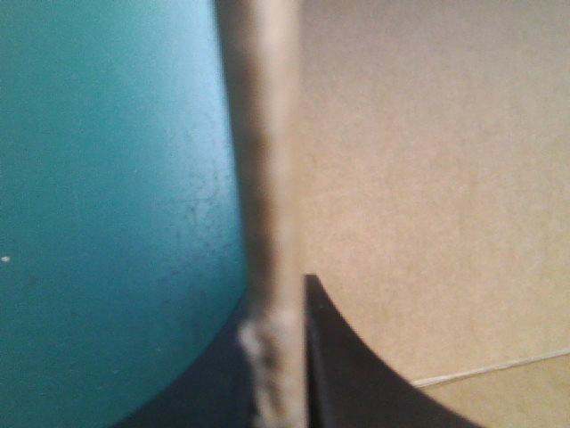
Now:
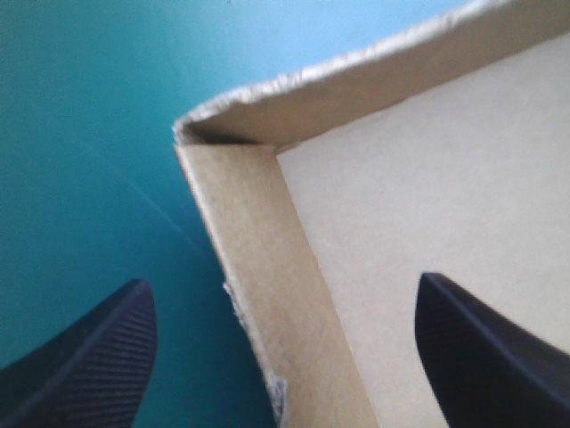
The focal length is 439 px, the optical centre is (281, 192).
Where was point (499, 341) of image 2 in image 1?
on the gripper
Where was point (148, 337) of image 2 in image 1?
on the gripper
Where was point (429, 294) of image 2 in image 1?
on the gripper
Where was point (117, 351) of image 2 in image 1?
on the gripper
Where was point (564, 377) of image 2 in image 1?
on the gripper
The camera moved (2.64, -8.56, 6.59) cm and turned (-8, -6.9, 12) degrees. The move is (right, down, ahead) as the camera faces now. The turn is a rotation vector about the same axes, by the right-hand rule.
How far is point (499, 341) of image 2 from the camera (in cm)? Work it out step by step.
Same point in image 1: it moves with the camera, so can't triangulate
Depth by eye: about 8.3 cm
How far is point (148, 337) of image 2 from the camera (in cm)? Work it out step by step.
Same point in image 1: it moves with the camera, so can't triangulate
Depth by eye: about 11.2 cm
